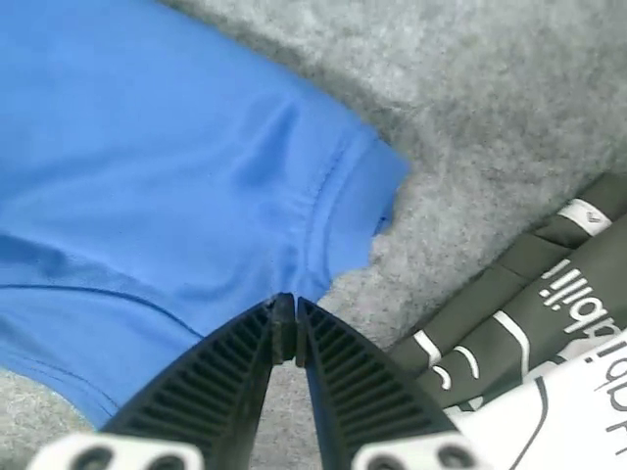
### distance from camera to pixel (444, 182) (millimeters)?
Around 201 millimetres.

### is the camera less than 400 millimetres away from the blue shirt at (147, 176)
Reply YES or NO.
YES.

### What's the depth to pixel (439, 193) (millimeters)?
Around 203 millimetres.

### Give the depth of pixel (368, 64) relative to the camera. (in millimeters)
Around 182 millimetres.

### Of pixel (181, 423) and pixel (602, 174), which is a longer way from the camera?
Pixel (602, 174).

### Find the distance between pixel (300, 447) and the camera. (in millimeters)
Around 266 millimetres.

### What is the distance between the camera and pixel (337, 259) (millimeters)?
Around 187 millimetres.

